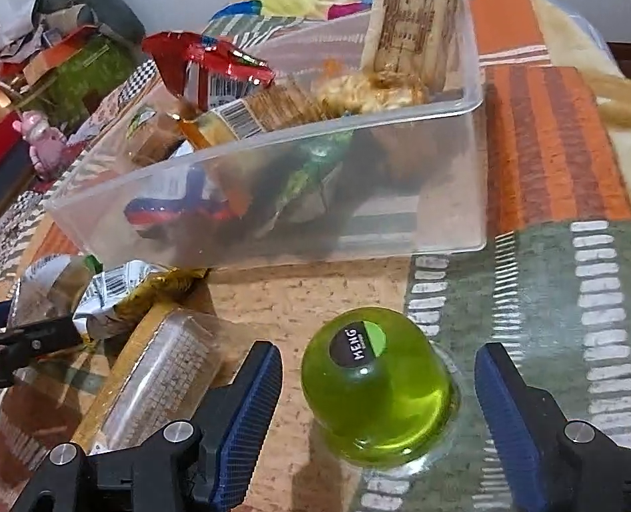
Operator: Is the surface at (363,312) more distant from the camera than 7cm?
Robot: Yes
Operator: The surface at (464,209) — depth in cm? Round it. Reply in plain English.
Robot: 14cm, roughly.
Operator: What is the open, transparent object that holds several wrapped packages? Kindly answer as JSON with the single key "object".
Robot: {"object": "plastic container"}
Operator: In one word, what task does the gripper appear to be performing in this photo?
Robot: Grasping
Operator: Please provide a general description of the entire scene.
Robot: A gripper with two black and blue fingers is positioned around a translucent green item resting on a patterned cloth in orange, green and white. Behind it stands a clear plastic container filled with wrapped packages, and further packages lie on the cloth to the left. A small pink figure and assorted items are visible in the background at the upper left.
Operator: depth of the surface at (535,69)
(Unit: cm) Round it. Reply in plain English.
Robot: Somewhere near 23cm.
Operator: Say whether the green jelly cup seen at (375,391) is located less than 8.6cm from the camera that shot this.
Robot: No
